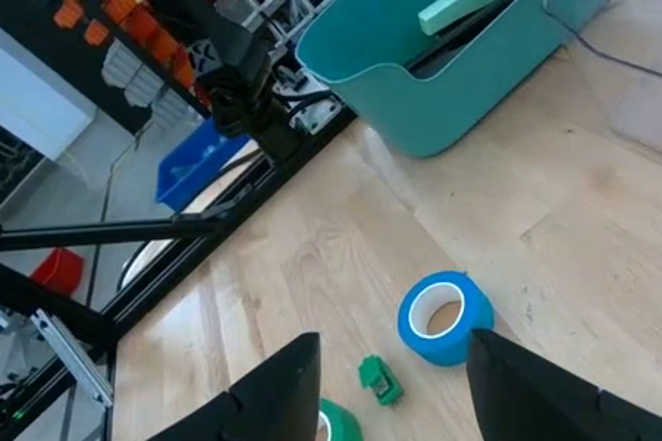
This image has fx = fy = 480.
Suppose the blue tape roll gets bumped leftward in the photo. Does that move it toward the centre?
A) no
B) yes

B)

If this photo were flipped horizontally, which side would the blue tape roll be on, left or right?
A) left
B) right

A)

